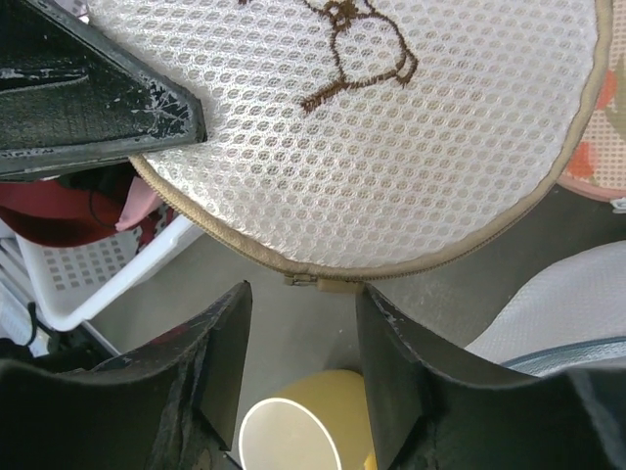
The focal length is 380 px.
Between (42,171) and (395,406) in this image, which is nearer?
(395,406)

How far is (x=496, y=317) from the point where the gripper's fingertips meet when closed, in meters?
0.174

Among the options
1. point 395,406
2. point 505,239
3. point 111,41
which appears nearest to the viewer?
point 395,406

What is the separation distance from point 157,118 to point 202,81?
0.056ft

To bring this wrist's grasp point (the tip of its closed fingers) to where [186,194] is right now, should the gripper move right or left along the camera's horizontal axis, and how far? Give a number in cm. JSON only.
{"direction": "left", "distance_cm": 3.5}

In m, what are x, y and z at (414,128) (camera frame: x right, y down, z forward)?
(0.031, -0.033, 0.117)

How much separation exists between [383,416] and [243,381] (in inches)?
13.06

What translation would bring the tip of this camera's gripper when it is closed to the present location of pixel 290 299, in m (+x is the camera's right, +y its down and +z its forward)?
(-0.018, 0.038, 0.220)

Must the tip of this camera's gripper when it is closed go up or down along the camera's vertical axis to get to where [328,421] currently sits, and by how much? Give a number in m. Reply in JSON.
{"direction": "down", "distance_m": 0.098}

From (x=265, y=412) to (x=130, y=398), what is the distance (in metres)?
0.244

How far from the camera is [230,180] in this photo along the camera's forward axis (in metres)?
0.116

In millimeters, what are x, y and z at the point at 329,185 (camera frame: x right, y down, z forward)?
(5, -16, 117)

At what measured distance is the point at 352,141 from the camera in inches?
4.54

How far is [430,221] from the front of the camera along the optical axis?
119 millimetres

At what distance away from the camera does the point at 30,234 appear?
0.385 metres

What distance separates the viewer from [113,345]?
0.502m

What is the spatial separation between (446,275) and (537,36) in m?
0.206

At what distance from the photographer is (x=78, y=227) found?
39.1 cm

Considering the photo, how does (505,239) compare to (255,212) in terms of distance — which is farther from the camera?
(505,239)

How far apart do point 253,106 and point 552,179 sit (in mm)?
96

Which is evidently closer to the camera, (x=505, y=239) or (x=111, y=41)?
(x=111, y=41)

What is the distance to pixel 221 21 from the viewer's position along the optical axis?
111 millimetres

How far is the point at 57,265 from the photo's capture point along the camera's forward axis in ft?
1.337

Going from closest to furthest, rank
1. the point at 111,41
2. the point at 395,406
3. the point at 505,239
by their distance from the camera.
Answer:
the point at 395,406 < the point at 111,41 < the point at 505,239

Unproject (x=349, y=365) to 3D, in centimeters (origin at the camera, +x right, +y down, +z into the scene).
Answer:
(3.3, 11.3, 34.0)

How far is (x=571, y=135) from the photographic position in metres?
0.120

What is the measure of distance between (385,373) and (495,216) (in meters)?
0.063
